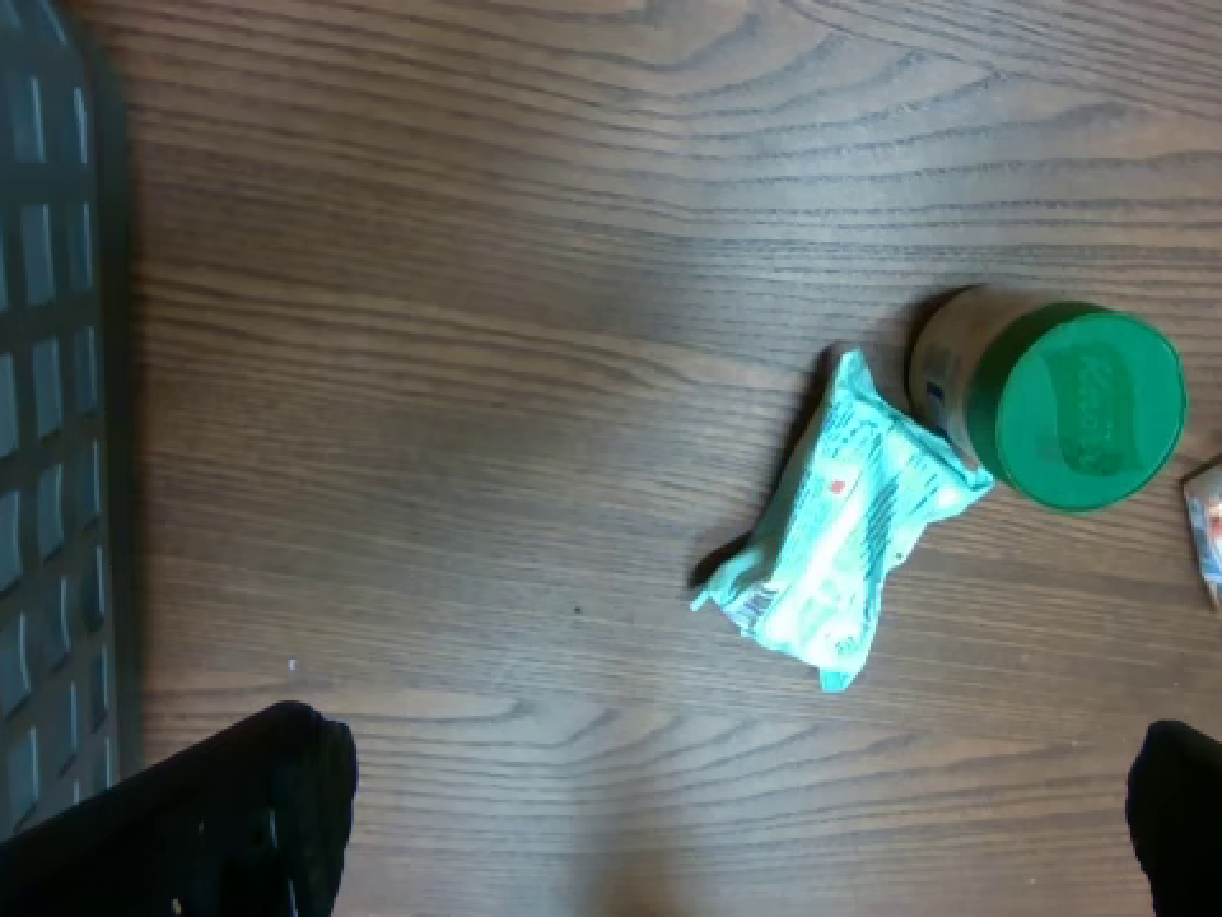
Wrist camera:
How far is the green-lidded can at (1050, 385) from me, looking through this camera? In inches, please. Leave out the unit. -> 10.0
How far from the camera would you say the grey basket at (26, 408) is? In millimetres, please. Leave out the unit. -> 217
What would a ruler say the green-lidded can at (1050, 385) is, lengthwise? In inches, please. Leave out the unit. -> 3.7
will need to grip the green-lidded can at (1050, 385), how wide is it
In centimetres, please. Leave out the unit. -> 5.9
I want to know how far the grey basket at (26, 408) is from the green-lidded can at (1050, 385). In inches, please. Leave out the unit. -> 11.3
